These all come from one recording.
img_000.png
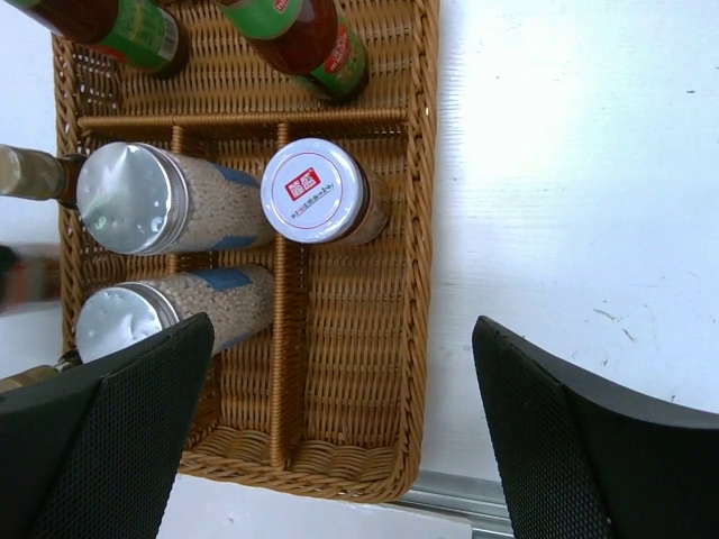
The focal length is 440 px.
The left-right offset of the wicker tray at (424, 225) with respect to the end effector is 1.8 in to the right.
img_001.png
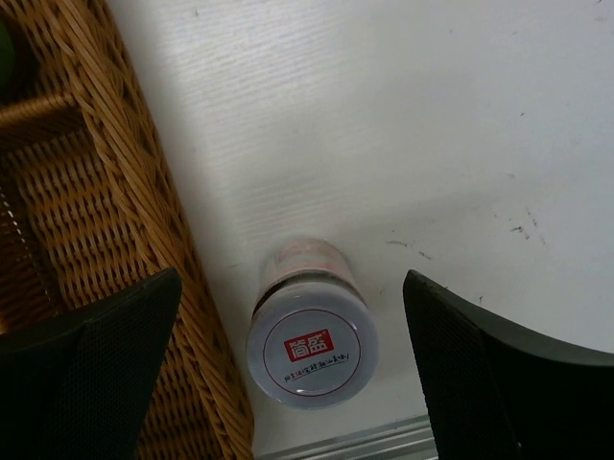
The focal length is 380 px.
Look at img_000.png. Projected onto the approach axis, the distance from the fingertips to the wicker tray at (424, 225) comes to 4.8 in.
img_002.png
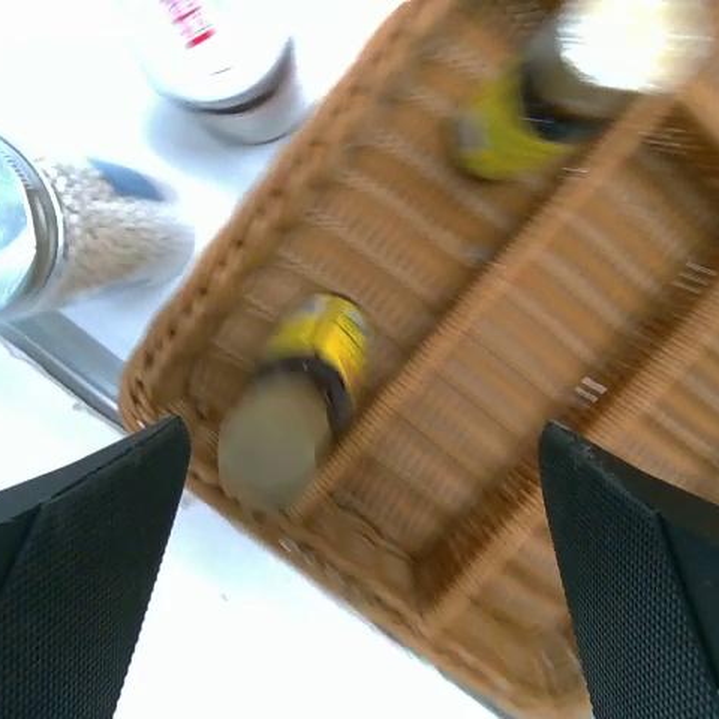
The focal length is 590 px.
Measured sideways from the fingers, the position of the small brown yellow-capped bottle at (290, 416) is 1.0 in to the left.
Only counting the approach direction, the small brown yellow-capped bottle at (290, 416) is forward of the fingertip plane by 1.0 in.
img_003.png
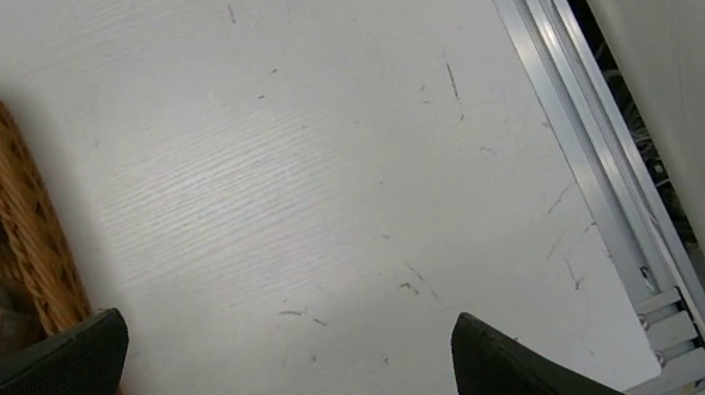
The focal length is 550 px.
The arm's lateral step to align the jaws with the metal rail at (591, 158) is 8.5 in to the right.
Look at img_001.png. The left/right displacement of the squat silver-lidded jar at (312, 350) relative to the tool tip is 0.3 in to the right.
